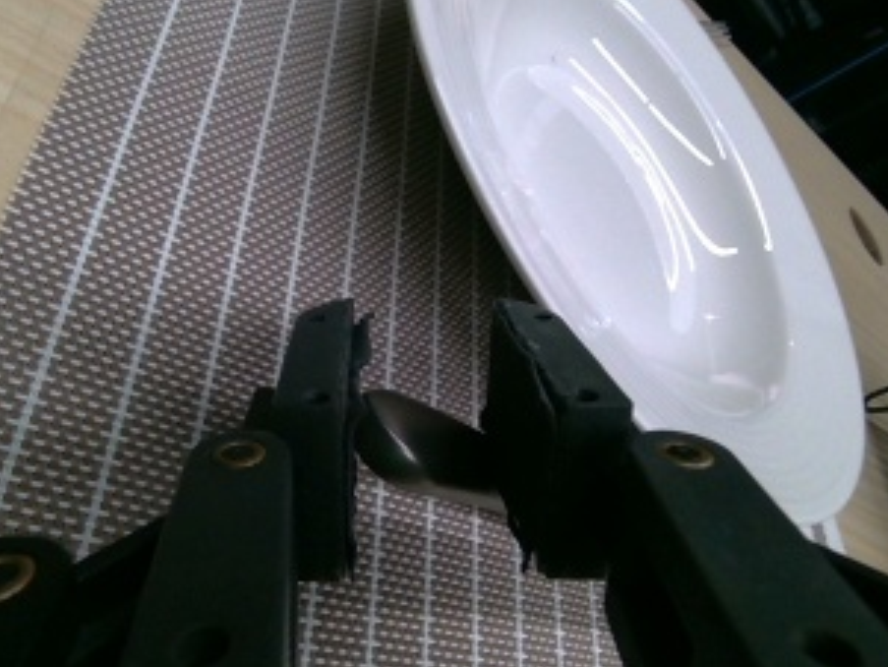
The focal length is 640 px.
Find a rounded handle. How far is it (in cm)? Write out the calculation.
Location: (432, 450)
Opposite edges: (420, 494), (443, 414)
Span in the image = sqrt((443 - 420)^2 + (494 - 414)^2) = 83 px
Physical span: about 1.2 cm
Distance = focal length * physical span / span in the image = 640 * 1.2 / 83 = 9.3 cm
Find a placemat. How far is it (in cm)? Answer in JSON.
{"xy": [190, 193], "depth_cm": 12.1}
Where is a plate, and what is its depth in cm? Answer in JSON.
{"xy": [632, 193], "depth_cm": 23.0}
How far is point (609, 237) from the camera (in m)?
0.21
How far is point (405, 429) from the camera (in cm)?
8.6
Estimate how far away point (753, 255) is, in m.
0.24
